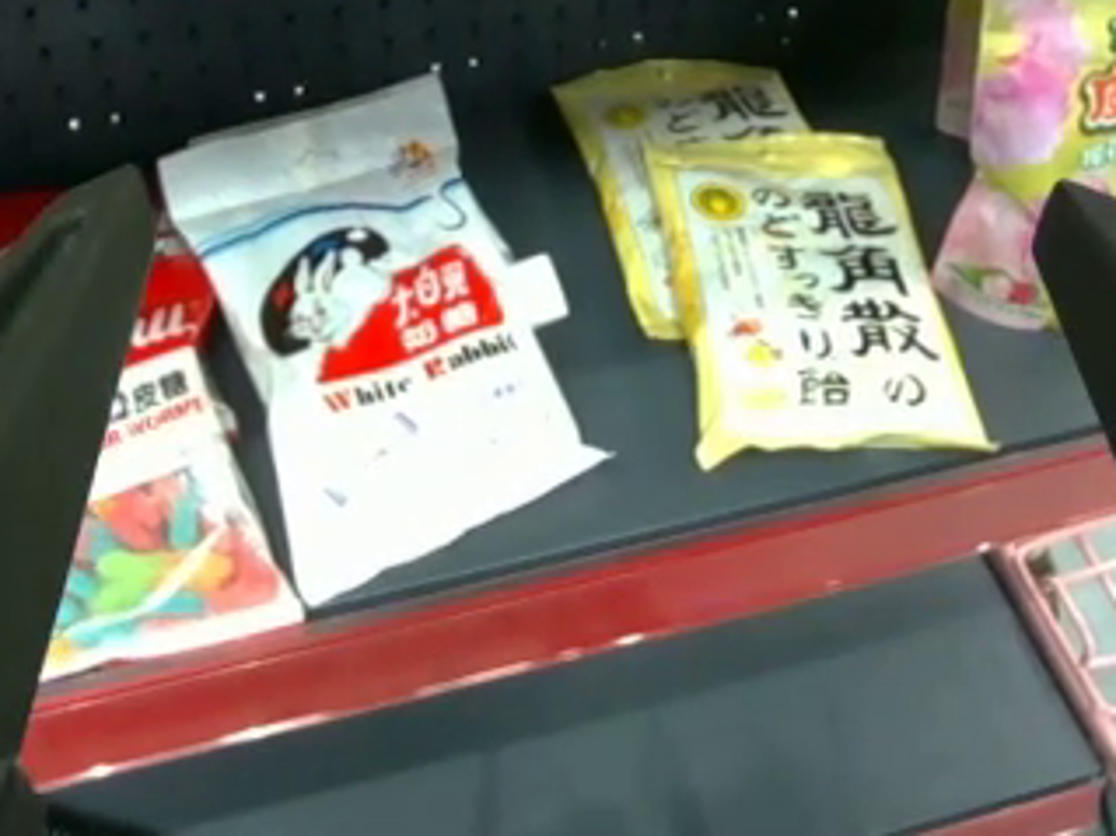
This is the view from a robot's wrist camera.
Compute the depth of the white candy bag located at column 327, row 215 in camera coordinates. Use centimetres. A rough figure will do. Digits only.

52

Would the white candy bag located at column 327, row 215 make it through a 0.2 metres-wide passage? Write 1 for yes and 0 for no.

1

